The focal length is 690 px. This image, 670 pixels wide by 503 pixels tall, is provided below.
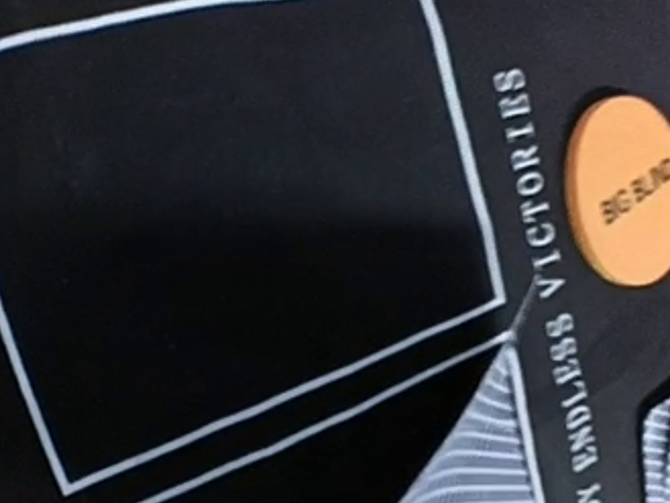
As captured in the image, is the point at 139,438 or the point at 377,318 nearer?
the point at 139,438

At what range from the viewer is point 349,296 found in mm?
126

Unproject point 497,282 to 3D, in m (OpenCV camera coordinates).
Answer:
(0.034, 0.006, 0.144)

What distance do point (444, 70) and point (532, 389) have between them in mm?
72

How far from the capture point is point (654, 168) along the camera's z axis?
0.168 metres

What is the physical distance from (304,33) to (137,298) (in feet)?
0.182

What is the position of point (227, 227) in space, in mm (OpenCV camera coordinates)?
(-18, -4, 115)

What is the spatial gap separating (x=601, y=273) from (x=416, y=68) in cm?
6.8

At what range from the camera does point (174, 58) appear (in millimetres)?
111

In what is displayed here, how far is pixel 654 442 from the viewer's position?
0.169 m

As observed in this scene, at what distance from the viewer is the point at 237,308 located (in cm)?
11.5

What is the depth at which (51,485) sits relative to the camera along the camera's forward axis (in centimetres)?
9.9

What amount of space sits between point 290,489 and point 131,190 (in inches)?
2.32

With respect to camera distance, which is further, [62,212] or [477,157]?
[477,157]

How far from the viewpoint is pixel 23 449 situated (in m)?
0.097

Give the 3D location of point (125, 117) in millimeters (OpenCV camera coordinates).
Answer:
(-33, -22, 107)

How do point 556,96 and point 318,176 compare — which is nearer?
point 318,176

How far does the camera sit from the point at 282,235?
0.120m

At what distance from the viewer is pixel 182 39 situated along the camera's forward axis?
0.365ft

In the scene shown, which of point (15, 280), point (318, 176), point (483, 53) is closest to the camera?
point (15, 280)

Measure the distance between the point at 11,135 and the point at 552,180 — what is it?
0.370 ft

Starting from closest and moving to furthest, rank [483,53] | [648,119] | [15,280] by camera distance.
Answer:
[15,280]
[483,53]
[648,119]
